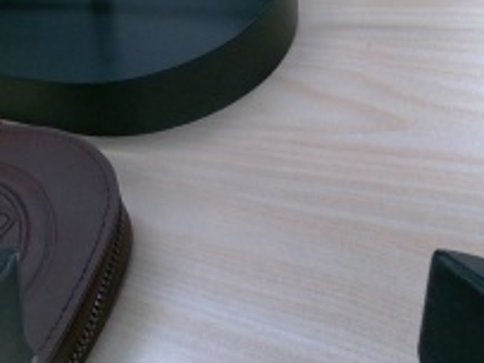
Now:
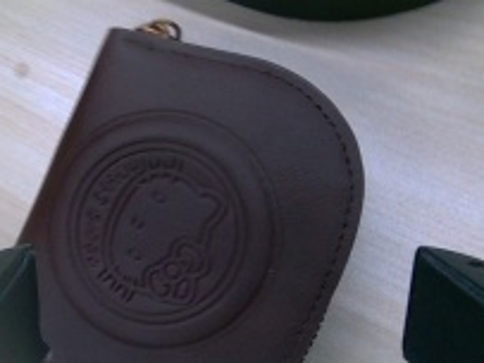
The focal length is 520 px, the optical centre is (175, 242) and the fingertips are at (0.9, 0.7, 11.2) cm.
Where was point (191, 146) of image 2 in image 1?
out of view
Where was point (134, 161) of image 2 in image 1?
out of view
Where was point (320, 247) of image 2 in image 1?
[84, 242]
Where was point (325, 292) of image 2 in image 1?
[89, 270]
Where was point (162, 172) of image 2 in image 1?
out of view
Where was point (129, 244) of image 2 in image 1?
out of view
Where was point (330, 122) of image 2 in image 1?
[99, 166]
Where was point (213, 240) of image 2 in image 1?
[1, 244]
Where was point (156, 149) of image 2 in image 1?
out of view
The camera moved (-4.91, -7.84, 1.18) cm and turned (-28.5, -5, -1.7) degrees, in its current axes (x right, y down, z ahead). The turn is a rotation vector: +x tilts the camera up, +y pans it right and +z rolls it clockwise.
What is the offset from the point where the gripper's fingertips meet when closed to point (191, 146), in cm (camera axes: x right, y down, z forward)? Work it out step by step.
Same point in image 1: out of view, so can't triangulate
Estimated depth ≈ 13.6 cm
Right of the camera = (x − centre x) × depth / focal length = (191 − 175) × 13.6 / 520 = 0.4 cm
Down from the camera = (y − centre y) × depth / focal length = (146 − 242) × 13.6 / 520 = -2.5 cm
Offset = (right, down, depth) − fingertips = (0.4, -2.5, 13.6) − (0.9, 0.7, 11.2) = (-0.5, -3.2, 2.4) cm
If I closed now, would that point be between the fingertips? no
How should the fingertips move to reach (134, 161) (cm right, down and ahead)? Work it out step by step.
Same point in image 1: out of view, so can't triangulate
Estimated depth ≈ 13.9 cm
Right of the camera = (x − centre x) × depth / focal length = (134 − 175) × 13.9 / 520 = -1.1 cm
Down from the camera = (y − centre y) × depth / focal length = (161 − 242) × 13.9 / 520 = -2.2 cm
Offset = (right, down, depth) − fingertips = (-1.1, -2.2, 13.9) − (0.9, 0.7, 11.2) = (-2.0, -2.9, 2.7) cm
If I closed now, would that point be between the fingertips? no
